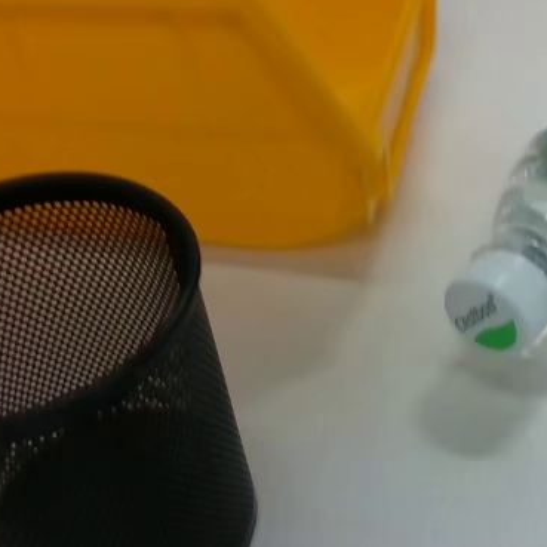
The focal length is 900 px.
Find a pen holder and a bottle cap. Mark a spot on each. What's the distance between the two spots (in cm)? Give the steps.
Pen holder: at (43, 383), depth ≈ 25.2 cm
Bottle cap: at (501, 304), depth ≈ 27.2 cm
Offset across the image ≈ 13.3 cm
Depth offset = 27.2 − 25.2 = 2.0 cm
Straight-line distance = √(offset across the image² + depth offset²) = √(13.3² + 2.0²) = 13.4 cm
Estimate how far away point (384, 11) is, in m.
0.388
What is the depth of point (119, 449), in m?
0.196
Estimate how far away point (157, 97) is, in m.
0.302
